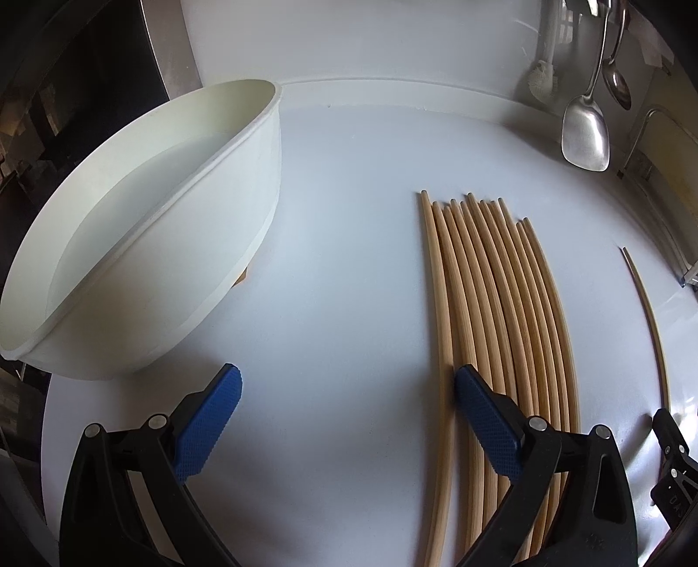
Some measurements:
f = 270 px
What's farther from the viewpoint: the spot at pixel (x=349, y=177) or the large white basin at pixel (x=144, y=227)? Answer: The spot at pixel (x=349, y=177).
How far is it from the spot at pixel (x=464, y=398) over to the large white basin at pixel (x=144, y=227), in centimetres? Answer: 13.4 cm.
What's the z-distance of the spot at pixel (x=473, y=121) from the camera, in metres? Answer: 0.262 m.
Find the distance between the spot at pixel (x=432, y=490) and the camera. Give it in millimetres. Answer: 88 mm.
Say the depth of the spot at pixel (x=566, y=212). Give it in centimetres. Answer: 17.3 cm.
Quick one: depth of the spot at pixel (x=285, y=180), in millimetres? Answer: 199 mm.
